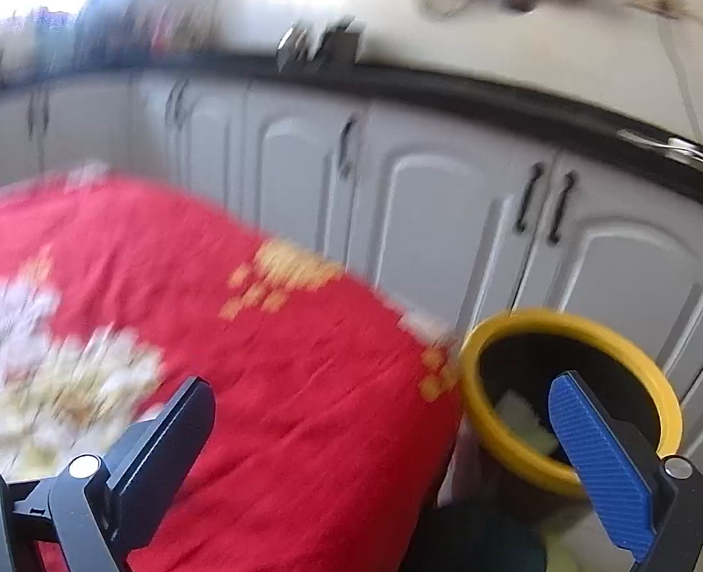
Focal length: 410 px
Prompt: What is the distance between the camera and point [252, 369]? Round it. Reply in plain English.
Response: Approximately 29 centimetres.

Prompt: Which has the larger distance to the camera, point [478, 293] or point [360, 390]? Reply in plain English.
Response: The more distant is point [478, 293].

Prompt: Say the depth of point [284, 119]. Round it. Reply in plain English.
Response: Maybe 93 centimetres.

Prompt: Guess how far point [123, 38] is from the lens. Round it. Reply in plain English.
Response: Its depth is about 157 centimetres.

